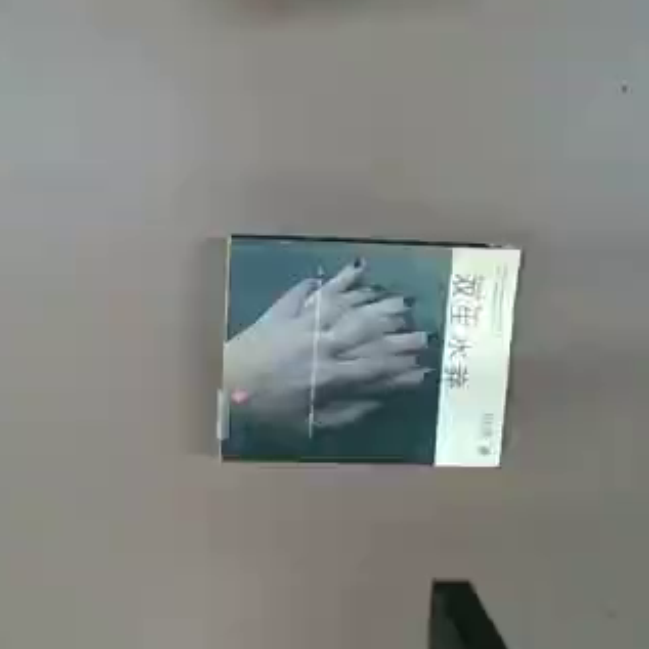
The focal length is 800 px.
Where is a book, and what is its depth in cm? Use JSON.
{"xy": [371, 351], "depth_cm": 57.7}
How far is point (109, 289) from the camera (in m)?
0.599
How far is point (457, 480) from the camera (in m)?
0.618
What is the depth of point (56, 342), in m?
0.608
